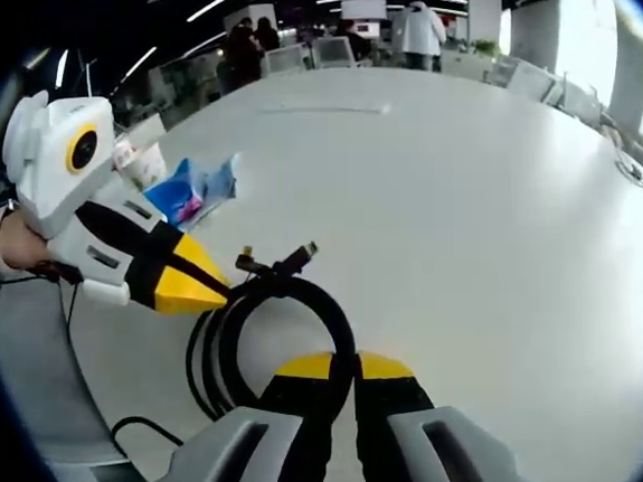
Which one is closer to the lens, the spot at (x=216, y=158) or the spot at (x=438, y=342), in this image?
the spot at (x=438, y=342)
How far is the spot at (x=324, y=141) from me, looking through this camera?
12.1 inches
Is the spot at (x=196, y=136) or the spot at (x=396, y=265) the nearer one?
the spot at (x=396, y=265)
